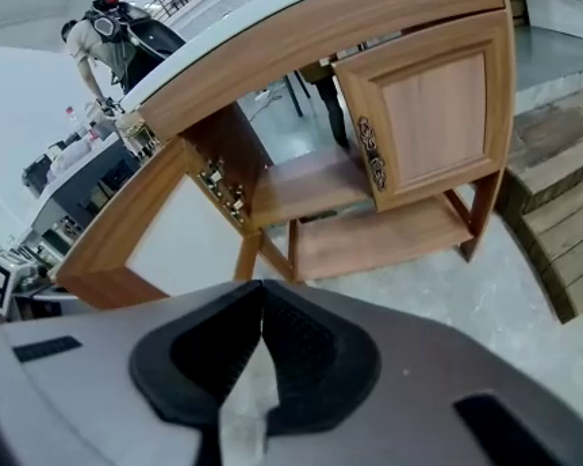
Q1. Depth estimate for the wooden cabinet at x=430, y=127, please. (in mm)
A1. approximately 258 millimeters

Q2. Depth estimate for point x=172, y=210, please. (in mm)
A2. approximately 251 millimeters

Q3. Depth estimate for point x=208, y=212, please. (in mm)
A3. approximately 327 millimeters

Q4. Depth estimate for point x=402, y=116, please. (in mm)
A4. approximately 248 millimeters

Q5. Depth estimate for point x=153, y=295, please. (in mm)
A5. approximately 209 millimeters

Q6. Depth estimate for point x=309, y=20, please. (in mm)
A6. approximately 151 millimeters

